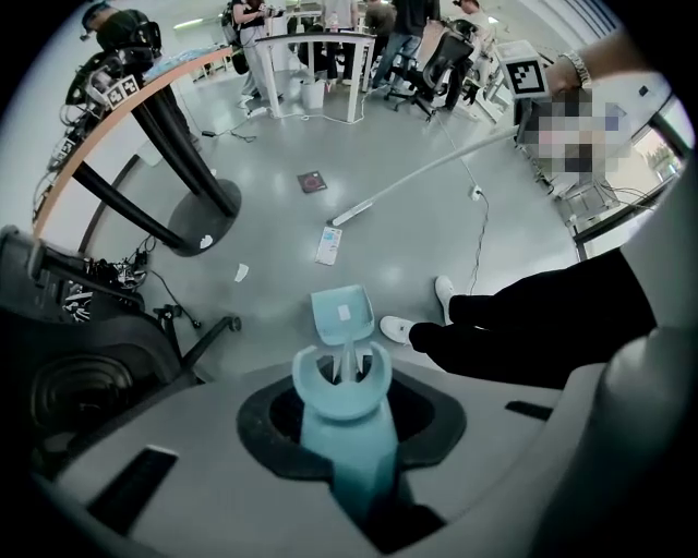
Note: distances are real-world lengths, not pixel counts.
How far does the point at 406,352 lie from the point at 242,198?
49.20 inches

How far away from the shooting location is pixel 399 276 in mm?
823

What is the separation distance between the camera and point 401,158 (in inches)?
42.63

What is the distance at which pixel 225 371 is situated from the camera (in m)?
0.603

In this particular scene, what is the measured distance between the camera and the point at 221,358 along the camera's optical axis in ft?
2.024

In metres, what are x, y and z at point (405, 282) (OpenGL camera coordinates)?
(0.284, -0.029, -0.817)

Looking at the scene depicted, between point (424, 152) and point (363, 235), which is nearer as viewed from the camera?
point (363, 235)

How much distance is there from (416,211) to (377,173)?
37.2cm

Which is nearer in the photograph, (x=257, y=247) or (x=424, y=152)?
(x=257, y=247)

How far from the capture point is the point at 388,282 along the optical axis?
2.646 ft

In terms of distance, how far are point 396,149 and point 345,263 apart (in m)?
1.087

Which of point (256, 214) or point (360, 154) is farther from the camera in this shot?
point (360, 154)

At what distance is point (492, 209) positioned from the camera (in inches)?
42.68

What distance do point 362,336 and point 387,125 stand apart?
1.808 m

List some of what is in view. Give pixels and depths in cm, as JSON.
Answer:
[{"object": "flat white packet", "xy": [328, 245], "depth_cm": 82.0}, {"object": "teal dustpan", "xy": [340, 317], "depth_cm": 71.6}, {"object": "dark square packet", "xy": [313, 182], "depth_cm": 92.1}]

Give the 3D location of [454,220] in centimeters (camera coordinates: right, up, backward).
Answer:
(70.9, 38.4, -97.6)

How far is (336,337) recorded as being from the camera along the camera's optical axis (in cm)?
66.8

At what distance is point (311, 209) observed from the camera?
86.7 centimetres
